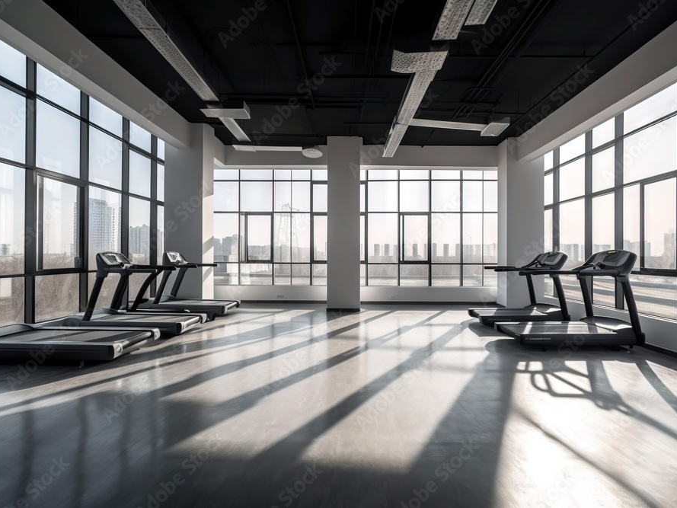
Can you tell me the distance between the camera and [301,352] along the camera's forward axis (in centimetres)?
497

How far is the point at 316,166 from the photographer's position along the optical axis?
968 centimetres

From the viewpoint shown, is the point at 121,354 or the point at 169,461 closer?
the point at 169,461

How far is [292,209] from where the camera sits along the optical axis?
34.7 feet

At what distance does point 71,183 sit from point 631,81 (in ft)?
28.3

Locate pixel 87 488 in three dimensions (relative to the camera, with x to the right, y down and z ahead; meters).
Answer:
(-1.38, 1.28, 2.03)

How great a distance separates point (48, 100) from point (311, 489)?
21.6ft

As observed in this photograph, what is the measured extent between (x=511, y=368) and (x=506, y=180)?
5898mm

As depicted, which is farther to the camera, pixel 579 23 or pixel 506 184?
pixel 506 184

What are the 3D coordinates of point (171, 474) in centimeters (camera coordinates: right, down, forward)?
(-97, 128, 216)

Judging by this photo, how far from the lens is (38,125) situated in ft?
17.9

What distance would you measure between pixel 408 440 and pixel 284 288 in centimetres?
785

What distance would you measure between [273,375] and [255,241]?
6974 millimetres

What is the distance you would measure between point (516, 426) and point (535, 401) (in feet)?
2.10

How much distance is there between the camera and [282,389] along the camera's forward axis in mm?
3573

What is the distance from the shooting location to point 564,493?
1992mm

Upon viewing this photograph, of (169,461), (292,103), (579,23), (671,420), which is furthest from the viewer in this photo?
(292,103)

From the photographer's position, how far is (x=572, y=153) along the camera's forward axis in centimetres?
788

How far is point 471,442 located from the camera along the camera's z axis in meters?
2.56

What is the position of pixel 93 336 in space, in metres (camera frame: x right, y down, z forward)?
(-3.17, 1.06, 4.80)

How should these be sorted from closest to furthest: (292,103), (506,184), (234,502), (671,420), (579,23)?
1. (234,502)
2. (671,420)
3. (579,23)
4. (292,103)
5. (506,184)

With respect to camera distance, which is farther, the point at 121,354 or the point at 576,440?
the point at 121,354

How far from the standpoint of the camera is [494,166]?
9478mm
